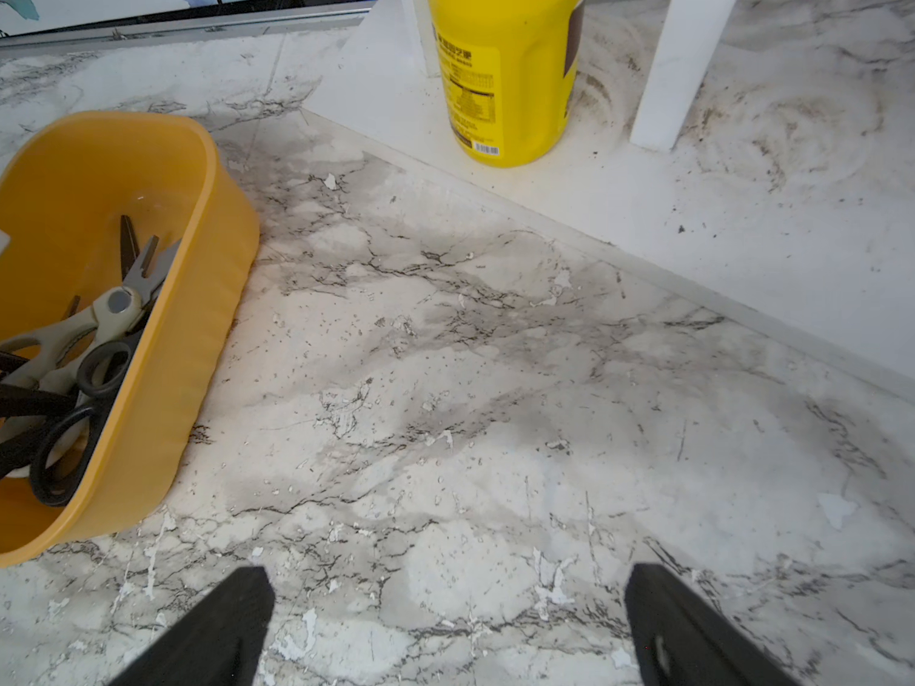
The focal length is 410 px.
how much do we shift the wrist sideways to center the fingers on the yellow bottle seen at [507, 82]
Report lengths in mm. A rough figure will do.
32 right
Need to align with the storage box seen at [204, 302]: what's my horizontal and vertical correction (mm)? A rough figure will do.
138 left, then 10 up
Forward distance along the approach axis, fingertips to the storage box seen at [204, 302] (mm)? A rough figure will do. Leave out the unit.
164
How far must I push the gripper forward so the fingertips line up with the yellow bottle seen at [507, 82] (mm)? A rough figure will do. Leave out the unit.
168
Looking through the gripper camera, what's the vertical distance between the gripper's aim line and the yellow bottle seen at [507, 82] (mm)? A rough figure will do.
112 up
